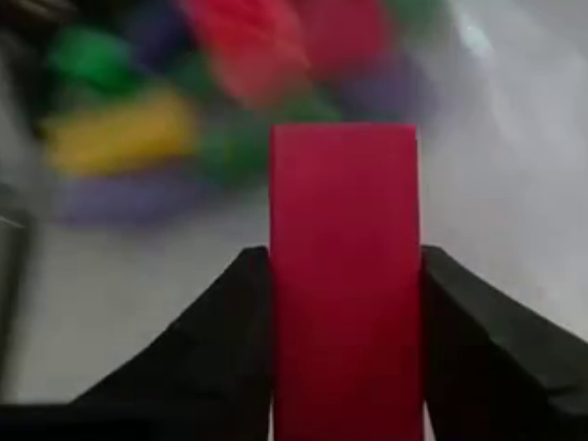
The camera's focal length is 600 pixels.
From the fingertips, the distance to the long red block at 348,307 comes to 0.015 meters.
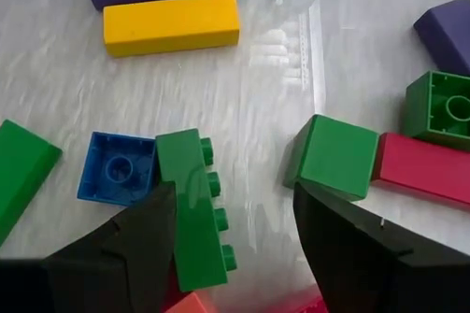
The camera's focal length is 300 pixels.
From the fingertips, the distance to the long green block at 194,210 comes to 0.023 meters.
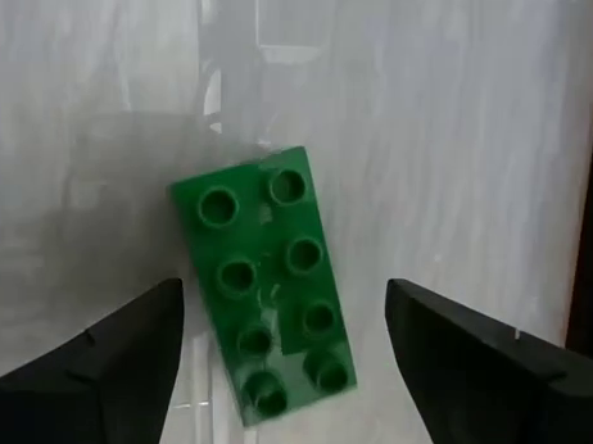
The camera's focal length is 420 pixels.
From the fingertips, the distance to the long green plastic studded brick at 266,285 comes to 0.013 meters.
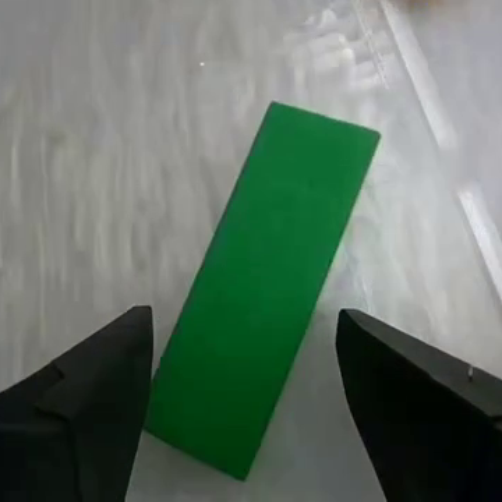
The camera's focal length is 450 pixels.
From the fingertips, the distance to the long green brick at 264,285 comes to 0.011 meters.
